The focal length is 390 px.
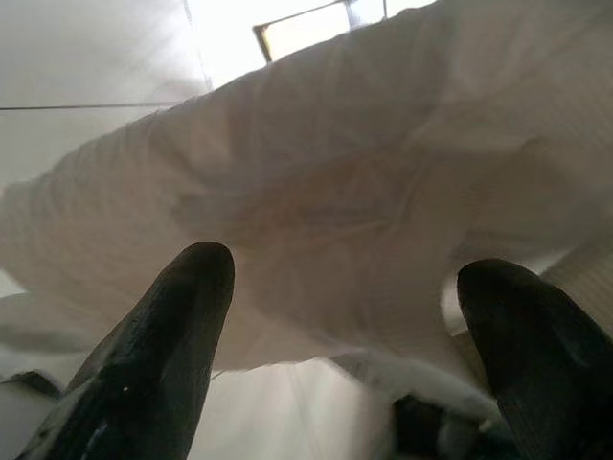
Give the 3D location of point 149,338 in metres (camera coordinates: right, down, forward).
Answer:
(-0.026, 0.017, 0.062)

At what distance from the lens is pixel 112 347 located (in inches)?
2.39

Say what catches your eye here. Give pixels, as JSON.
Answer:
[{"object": "white cloth", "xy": [335, 193]}]

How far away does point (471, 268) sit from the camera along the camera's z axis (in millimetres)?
95

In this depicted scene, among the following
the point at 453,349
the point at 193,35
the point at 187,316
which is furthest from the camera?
the point at 193,35

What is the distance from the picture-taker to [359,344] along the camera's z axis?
0.360 feet

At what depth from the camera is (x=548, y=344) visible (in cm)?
7.0

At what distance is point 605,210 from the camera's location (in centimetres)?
8.7

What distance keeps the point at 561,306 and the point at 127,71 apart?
826mm

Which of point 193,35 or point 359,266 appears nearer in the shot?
point 359,266

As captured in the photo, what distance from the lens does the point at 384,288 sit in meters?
0.11

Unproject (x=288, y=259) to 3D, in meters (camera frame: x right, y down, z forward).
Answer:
(-0.007, 0.009, 0.131)

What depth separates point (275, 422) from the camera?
87.2 centimetres

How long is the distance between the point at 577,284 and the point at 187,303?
0.09 meters

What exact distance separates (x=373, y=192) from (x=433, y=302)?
1.46 inches

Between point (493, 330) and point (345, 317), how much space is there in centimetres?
4.4

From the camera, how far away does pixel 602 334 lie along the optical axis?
65 mm

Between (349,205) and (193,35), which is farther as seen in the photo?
(193,35)
